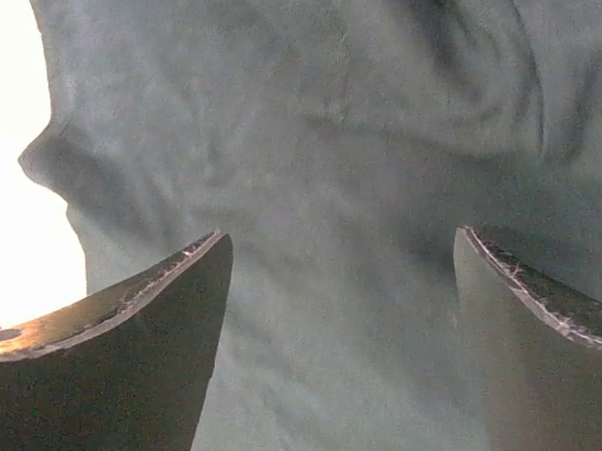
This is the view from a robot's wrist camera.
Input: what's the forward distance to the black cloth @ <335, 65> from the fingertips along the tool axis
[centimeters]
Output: 6.0
